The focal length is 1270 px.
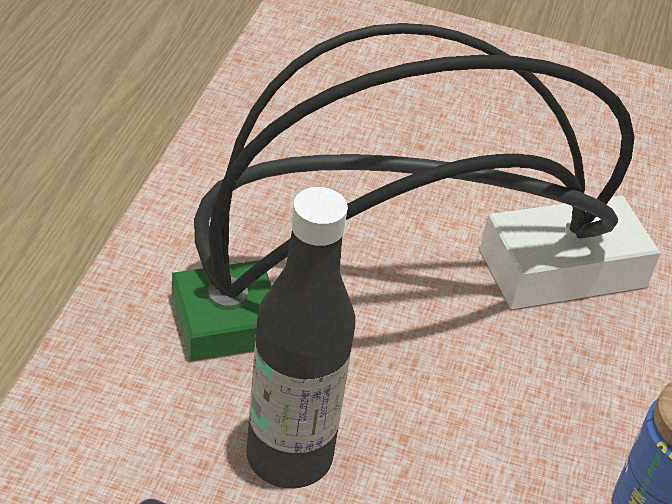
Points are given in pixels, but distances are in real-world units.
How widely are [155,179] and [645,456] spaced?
1.525 feet

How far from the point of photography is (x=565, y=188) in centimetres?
90.4

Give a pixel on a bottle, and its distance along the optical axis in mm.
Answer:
(302, 350), 748 mm

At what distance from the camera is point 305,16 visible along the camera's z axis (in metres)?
1.235

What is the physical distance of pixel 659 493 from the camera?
805 millimetres

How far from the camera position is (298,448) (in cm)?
81.4

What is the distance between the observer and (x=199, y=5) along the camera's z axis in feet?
7.503

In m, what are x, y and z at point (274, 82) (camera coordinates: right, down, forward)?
(-0.039, -0.108, 0.806)

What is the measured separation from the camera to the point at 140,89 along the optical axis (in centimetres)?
209.9

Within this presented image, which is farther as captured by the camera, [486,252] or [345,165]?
[486,252]

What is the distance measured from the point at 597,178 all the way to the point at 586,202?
0.676ft

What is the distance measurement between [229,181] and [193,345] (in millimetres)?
135

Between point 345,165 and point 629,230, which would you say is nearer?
point 345,165

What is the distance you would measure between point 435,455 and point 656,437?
0.524 ft

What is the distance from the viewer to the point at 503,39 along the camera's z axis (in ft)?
4.073

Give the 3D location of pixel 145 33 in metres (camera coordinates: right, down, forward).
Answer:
(-0.332, -0.381, 2.211)

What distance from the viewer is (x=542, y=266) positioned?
959mm
